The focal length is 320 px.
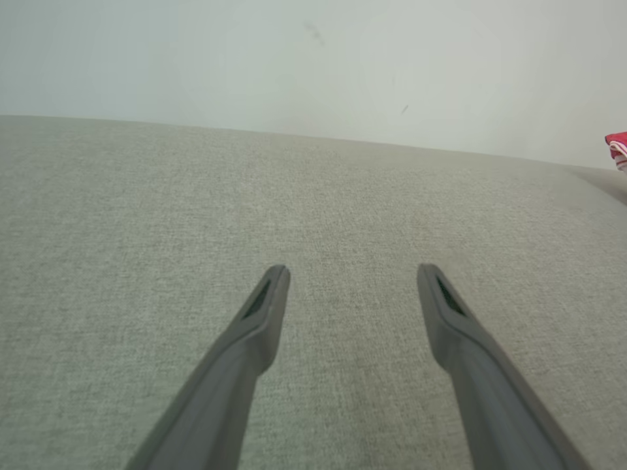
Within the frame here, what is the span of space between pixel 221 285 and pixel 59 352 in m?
0.063

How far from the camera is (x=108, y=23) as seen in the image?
0.394m

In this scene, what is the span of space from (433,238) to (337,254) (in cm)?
6.8

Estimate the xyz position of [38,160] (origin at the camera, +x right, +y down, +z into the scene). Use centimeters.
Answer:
(-19.2, -5.2, 23.4)

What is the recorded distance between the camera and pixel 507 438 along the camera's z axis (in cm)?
5.2

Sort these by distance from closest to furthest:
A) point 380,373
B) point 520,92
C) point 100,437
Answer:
1. point 100,437
2. point 380,373
3. point 520,92

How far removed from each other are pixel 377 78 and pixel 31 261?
458mm

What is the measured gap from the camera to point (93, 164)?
0.769ft

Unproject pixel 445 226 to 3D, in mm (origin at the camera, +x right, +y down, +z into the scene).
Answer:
(90, -6, 215)

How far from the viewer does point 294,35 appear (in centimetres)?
42.3

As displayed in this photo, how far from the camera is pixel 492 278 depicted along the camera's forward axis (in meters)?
0.181

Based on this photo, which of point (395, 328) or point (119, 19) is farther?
point (119, 19)

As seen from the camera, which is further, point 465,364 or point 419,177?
point 419,177

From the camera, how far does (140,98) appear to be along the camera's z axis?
0.451m

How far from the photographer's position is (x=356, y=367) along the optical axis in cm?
13.3

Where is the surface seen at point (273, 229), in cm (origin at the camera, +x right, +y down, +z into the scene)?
(-2.3, -0.3, 19.2)

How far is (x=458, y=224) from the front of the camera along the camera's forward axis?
0.720 ft

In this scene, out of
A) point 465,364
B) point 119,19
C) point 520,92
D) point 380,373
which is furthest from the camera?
point 520,92

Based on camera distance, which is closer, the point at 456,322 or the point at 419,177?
the point at 456,322

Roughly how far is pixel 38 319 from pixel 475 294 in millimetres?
203

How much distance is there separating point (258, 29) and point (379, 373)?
17.38 inches

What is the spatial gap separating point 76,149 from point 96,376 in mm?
200

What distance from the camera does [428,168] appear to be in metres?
0.297
